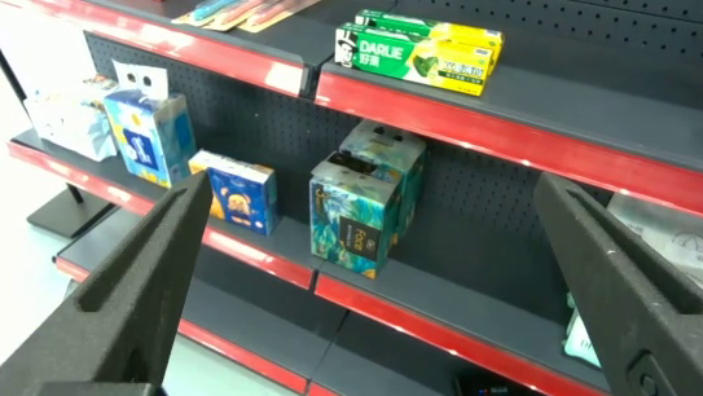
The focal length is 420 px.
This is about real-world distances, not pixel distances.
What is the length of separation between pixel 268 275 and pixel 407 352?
42.7cm

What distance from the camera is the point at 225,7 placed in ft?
2.019

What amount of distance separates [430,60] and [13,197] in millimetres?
1604

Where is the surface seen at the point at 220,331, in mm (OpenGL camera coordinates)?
(-317, -329, -1026)

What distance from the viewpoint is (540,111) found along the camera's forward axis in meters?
0.464

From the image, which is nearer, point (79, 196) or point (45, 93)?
point (45, 93)

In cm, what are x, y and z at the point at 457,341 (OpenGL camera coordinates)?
(17.9, -23.9, -70.4)

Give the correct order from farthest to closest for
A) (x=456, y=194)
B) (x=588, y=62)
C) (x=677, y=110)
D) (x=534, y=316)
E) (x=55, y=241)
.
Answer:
(x=55, y=241) → (x=456, y=194) → (x=534, y=316) → (x=588, y=62) → (x=677, y=110)

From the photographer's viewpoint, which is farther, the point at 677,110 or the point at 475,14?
the point at 475,14

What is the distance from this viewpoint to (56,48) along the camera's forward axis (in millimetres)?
1519

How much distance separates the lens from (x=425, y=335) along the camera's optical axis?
71.9 centimetres

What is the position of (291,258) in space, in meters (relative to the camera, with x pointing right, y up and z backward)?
(-0.109, -0.113, -0.788)

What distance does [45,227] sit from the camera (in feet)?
4.375

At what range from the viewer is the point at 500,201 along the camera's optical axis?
86.5cm

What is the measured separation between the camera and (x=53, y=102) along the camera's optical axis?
89.3 centimetres

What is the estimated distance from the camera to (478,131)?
0.469 metres

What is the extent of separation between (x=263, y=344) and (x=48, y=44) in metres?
1.397

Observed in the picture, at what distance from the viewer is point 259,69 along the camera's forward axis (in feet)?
1.779

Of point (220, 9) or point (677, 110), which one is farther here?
point (220, 9)

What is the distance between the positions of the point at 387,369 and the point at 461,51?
0.793 m

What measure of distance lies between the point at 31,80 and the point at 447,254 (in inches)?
71.34

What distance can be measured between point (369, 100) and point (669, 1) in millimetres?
439

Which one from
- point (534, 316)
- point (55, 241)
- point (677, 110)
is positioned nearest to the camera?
point (677, 110)
